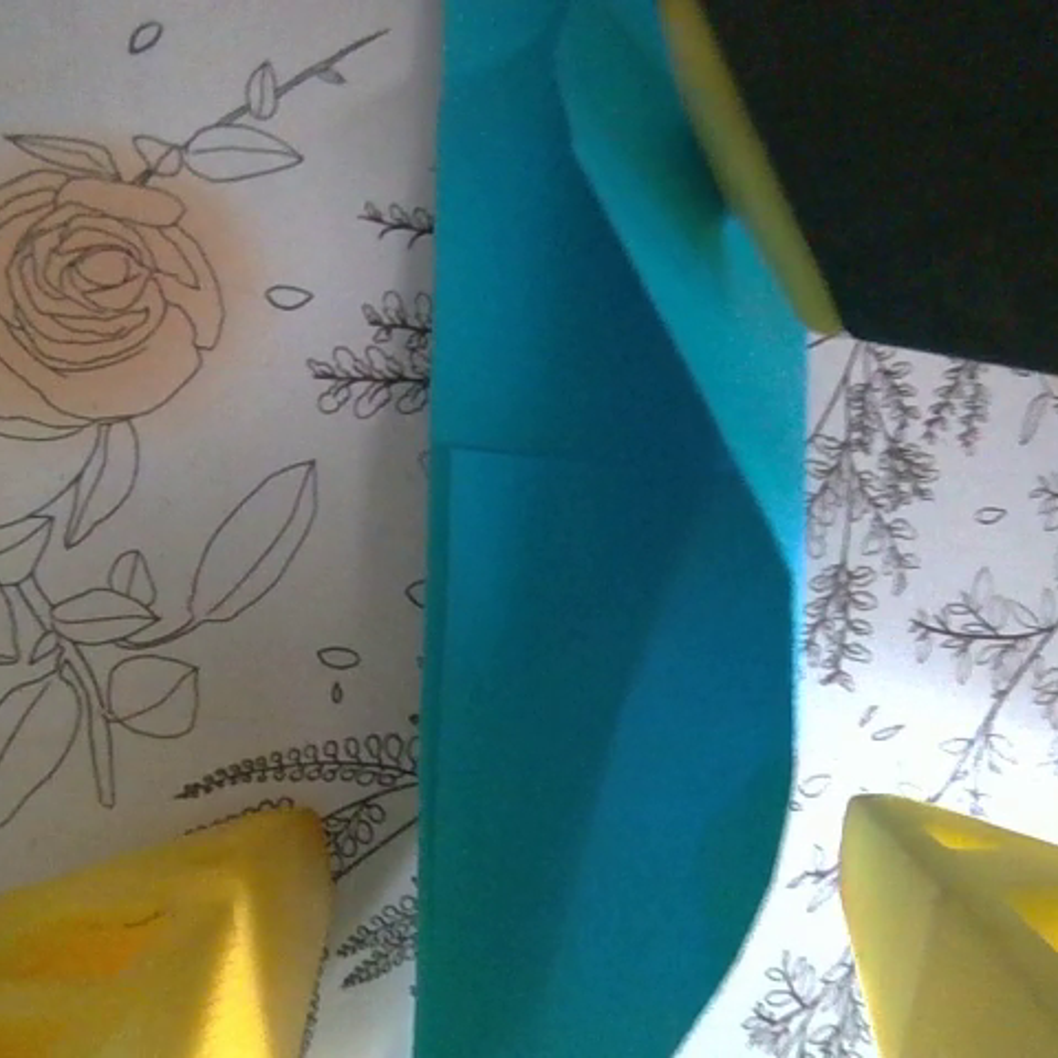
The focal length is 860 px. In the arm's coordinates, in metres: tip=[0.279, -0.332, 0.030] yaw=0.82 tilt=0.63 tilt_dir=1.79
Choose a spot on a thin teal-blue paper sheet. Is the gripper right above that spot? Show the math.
Thin teal-blue paper sheet: pixel (620, 397)
Where the gripper would land: (558, 826)
Error right in the picture ≈ 0.007 m
Error up in the picture ≈ 0.051 m
Picture right, in the arm's axes = (cos(yaw), sin(yaw)) = (cos(0.82), sin(0.82)) = (0.682, 0.731)
Picture up, in the arm's axes = (-sin(yaw), cos(yaw)) = (-0.731, 0.682)
Move = error right · picture right + error up · picture up = 0.007 · (0.682, 0.731) + 0.051 · (-0.731, 0.682) = (-0.033, 0.040) m
Goal = tip + move = (0.279, -0.332) + (-0.033, 0.040) = (0.246, -0.292) m
Length of the move = √((-0.033)² + 0.040²) = 0.052 m
Lined up (within 0.02 m)? 0.052 ≥ 0.02, so no
